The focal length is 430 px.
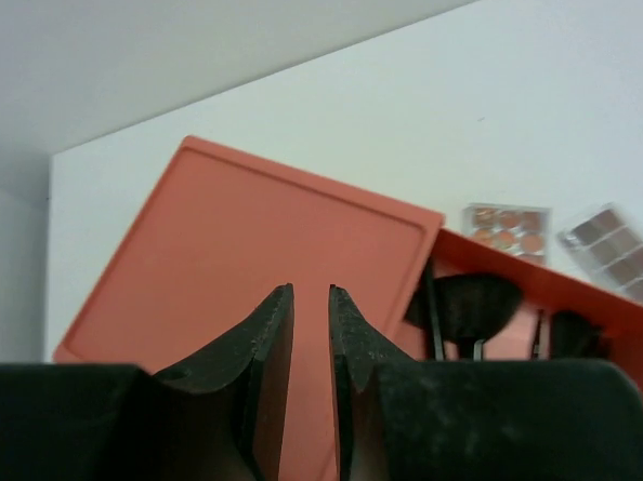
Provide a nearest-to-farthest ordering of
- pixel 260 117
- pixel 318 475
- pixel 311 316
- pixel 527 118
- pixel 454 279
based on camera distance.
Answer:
pixel 318 475
pixel 311 316
pixel 454 279
pixel 527 118
pixel 260 117

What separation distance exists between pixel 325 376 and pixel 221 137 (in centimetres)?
35.1

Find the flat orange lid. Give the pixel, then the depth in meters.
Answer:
[250, 241], 0.281 meters

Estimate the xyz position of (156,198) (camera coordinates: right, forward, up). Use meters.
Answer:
(-0.119, 0.307, 0.030)

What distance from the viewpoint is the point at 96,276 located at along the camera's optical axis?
475 mm

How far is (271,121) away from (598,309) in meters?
0.377

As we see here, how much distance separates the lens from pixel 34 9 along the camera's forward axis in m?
0.391

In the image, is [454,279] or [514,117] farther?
[514,117]

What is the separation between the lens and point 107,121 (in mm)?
531

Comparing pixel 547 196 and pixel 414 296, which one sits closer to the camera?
pixel 414 296

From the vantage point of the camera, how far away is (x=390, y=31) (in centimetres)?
50.4

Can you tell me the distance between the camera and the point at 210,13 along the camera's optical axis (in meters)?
0.435

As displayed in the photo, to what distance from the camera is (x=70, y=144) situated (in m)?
0.551

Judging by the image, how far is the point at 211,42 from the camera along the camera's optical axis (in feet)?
1.528

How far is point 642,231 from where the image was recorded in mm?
356

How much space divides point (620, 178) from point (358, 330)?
0.390 m

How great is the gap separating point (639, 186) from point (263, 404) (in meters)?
0.422

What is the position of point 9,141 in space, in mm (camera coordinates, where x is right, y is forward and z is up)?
(-382, 522, 122)
